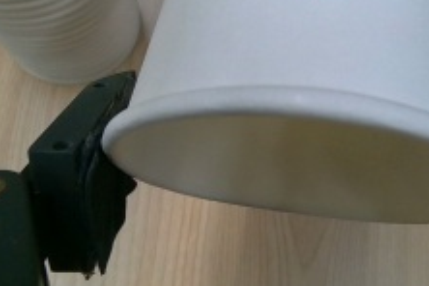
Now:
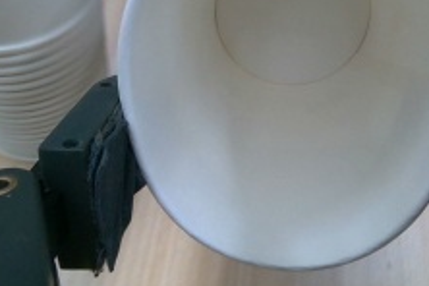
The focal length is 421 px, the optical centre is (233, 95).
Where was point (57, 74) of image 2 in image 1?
[81, 2]
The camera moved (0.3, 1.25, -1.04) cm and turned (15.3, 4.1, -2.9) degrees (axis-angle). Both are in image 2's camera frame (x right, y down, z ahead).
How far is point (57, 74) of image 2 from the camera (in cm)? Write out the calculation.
In image 1: (81, 2)
Lens distortion: small
With the camera's turn undone = (81, 2) rotated by (-15.3, -4.1, 2.9) degrees = (52, 107)
Disparity in y = 107 - 74 = 33 px
Pixels from centre = 107 - 95 = 12 px
Depth = (focal length * move down - pixels from centre * move ahead) / disparity = (421 * 1.25 - 12 * (-1.04)) / 33 = (526.25 - (-12.48)) / 33 = 538.73 / 33 = 16.3 cm
